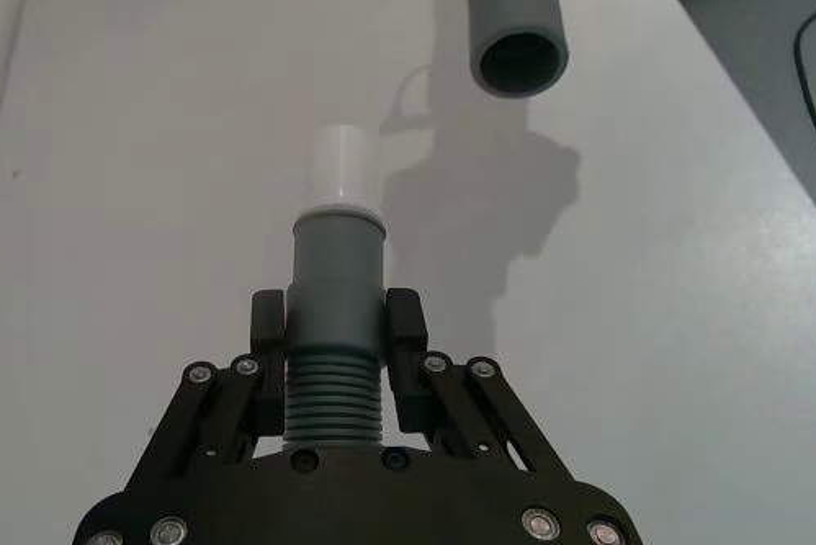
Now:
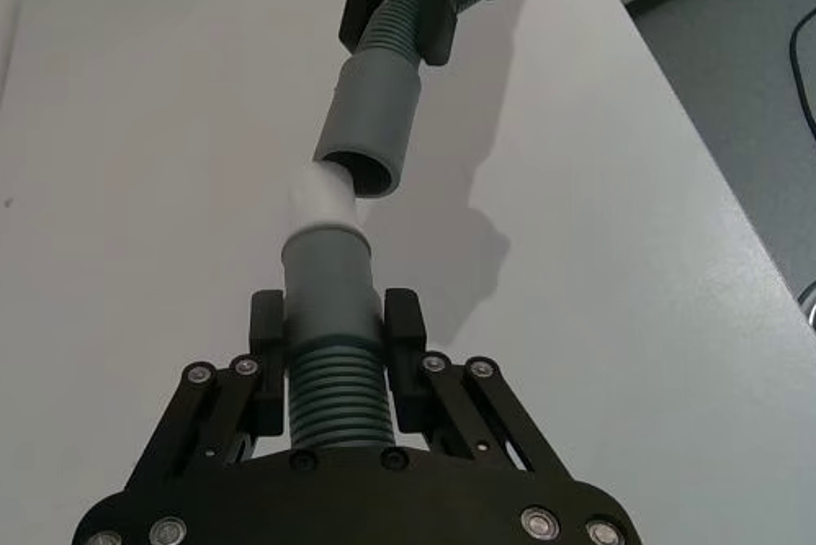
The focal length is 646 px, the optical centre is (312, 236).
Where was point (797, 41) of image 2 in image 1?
[801, 43]
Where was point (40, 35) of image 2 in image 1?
[46, 11]
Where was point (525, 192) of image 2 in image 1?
[556, 155]
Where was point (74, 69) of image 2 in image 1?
[81, 43]
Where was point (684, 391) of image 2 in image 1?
[730, 351]
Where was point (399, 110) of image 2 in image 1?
moved
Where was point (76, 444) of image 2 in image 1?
[83, 416]
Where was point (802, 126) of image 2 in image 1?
[806, 126]
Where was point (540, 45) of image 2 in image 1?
[569, 9]
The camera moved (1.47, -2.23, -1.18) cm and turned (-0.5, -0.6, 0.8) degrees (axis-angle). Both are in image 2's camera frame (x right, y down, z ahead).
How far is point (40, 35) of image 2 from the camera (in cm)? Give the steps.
Same point in image 1: (46, 11)
Lens distortion: small
Without the rotation = (46, 11) rotated by (0.5, 0.6, -0.8) degrees = (50, 9)
Shift in y = 9 − 35 = -26 px
Pixels from centre = 9 − 236 = -227 px
Depth = (focal length × move down − pixels from centre × move ahead) ÷ shift = (646 × (-2.23) − (-227) × (-1.18)) ÷ (-26) = (-1440.58 − 267.86) ÷ (-26) = -1708.44 ÷ (-26) = 65.7 cm
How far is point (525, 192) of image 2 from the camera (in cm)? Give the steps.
Same point in image 1: (556, 155)
Lens distortion: small
Without the rotation = (556, 155) rotated by (0.5, 0.6, -0.8) degrees = (563, 145)
Shift in y = 145 − 192 = -47 px
Pixels from centre = 145 − 236 = -91 px
Depth = (focal length × move down − pixels from centre × move ahead) ÷ shift = (646 × (-2.23) − (-91) × (-1.18)) ÷ (-47) = (-1440.58 − 107.38) ÷ (-47) = -1547.96 ÷ (-47) = 32.9 cm
